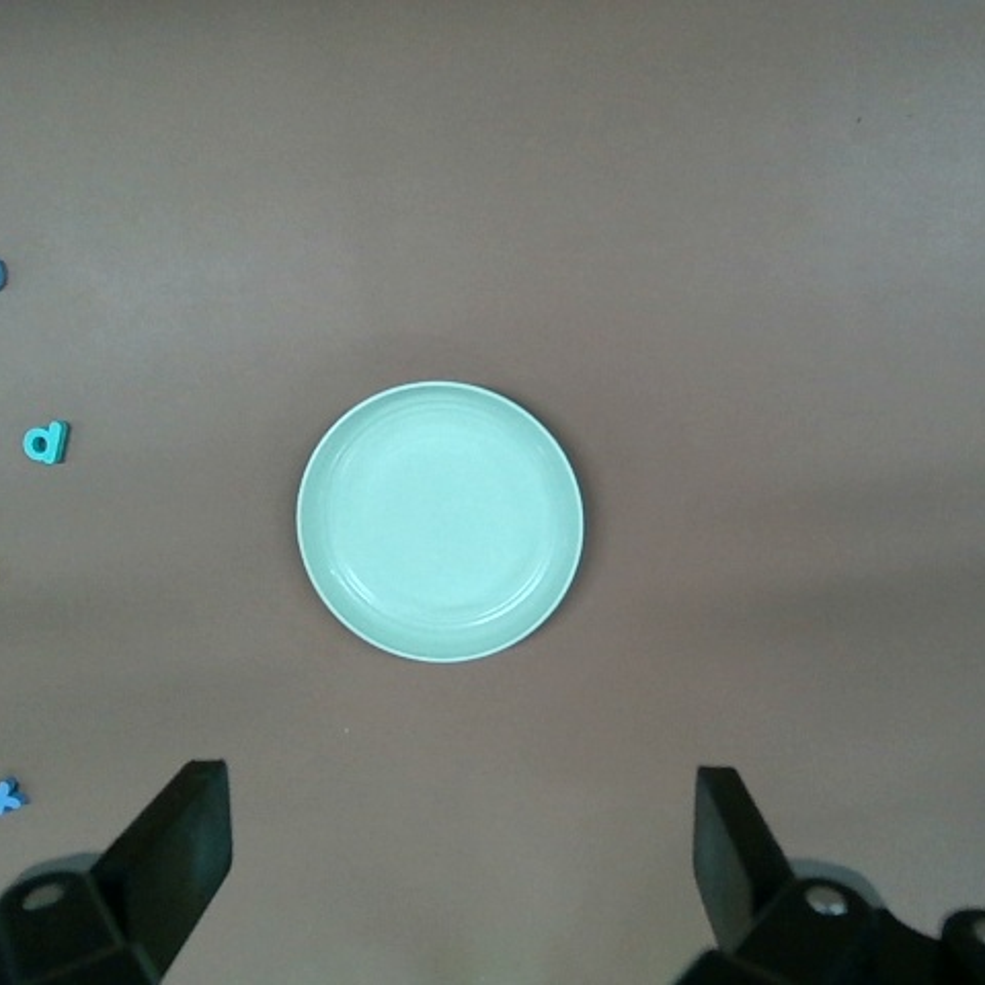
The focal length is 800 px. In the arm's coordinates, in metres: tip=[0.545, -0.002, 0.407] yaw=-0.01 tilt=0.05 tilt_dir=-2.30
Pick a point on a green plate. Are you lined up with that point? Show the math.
Green plate: at (440, 522)
Where the gripper would land: (521, 492)
Error right in the image: about -0.058 m
Error up in the image: about -0.022 m
Image right, in the arm's axes = (cos(yaw), sin(yaw)) = (cos(-0.01), sin(-0.01)) = (1.000, -0.010)
Image up, in the arm's axes = (-sin(yaw), cos(yaw)) = (0.010, 1.000)
Move = error right * image right + error up * image up = -0.058 * (1.000, -0.010) + (-0.022) * (0.010, 1.000) = (-0.058, -0.021) m
Target = tip + move = (0.545, -0.002) + (-0.058, -0.021) = (0.487, -0.023) m
Distance to move = sqrt((-0.058)^2 + (-0.021)^2) = 0.062 m
Lined up (within 0.02 m)? 0.062 >= 0.02, so no
